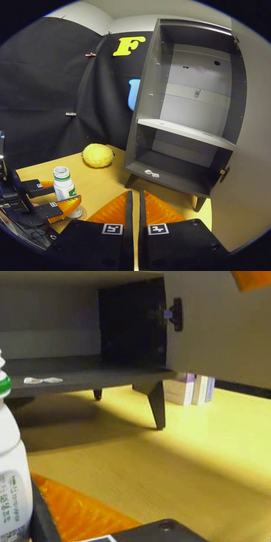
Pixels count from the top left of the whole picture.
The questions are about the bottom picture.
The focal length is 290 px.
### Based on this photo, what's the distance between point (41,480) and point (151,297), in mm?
481

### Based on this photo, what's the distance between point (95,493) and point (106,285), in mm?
479

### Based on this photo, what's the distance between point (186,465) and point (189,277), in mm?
333

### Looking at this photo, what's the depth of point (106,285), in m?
0.583

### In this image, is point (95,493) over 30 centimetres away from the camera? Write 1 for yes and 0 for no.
1

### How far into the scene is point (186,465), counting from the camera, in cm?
46.2

